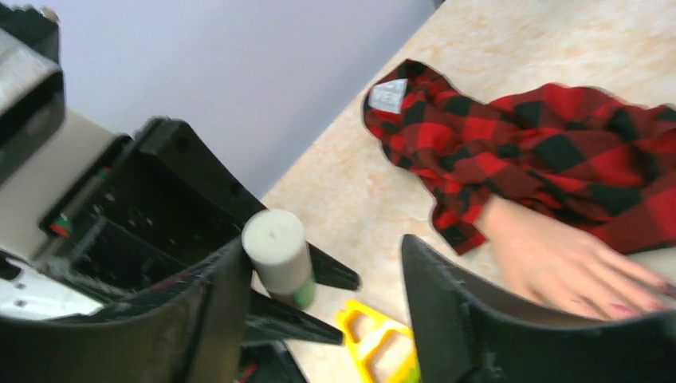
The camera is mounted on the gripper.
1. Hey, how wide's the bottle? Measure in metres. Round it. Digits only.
0.02
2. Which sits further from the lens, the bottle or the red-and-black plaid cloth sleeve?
red-and-black plaid cloth sleeve
